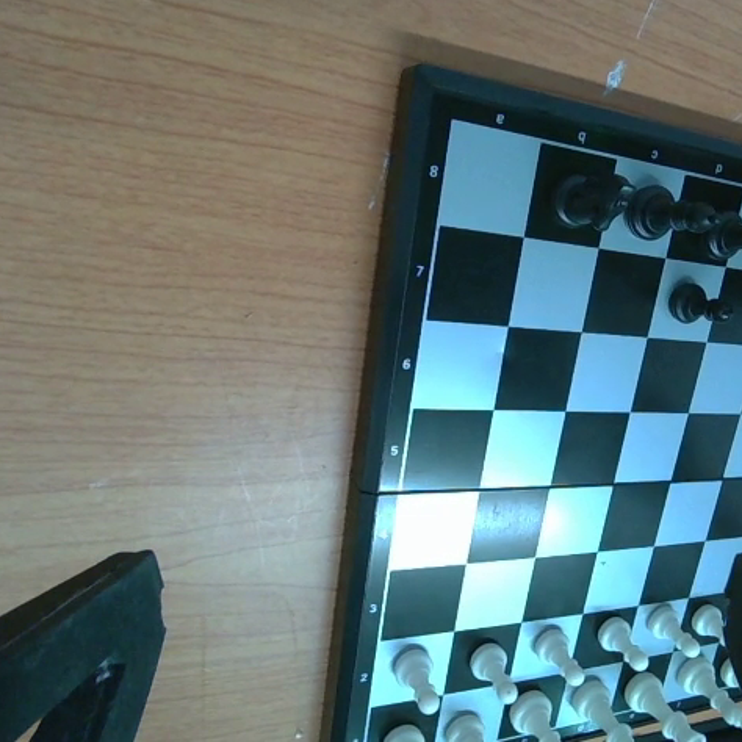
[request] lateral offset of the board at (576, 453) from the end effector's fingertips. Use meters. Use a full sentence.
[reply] Measured left/right from the fingertips, the board at (576, 453) sits 0.053 m to the right.
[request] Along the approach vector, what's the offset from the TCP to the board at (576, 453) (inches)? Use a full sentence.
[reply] The remaining forward travel before the fingers are even with the board at (576, 453) is 5.4 in.
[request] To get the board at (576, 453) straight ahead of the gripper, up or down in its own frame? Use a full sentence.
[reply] For pointing at the board at (576, 453), the required vertical shift in the gripper's own frame is down.
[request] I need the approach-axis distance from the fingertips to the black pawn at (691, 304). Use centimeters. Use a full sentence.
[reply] To be level with the black pawn at (691, 304), the gripper must still advance 15.4 cm.
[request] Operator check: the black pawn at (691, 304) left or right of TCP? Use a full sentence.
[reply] Compared with the jaws, the black pawn at (691, 304) is off to the right.
